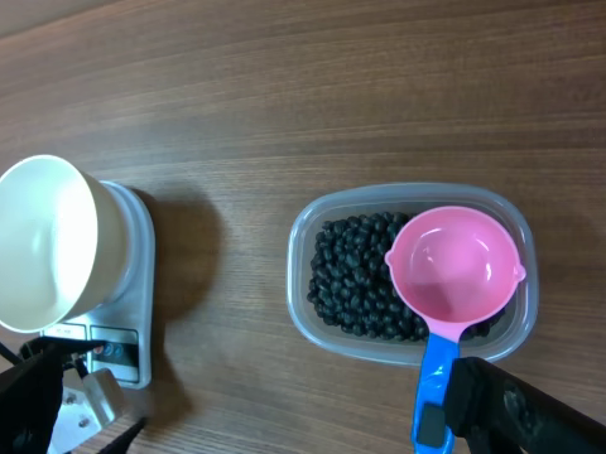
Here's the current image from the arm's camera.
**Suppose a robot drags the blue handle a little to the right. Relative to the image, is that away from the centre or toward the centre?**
away from the centre

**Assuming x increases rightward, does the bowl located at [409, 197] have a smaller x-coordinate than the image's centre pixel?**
no

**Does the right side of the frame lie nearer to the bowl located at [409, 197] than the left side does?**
yes

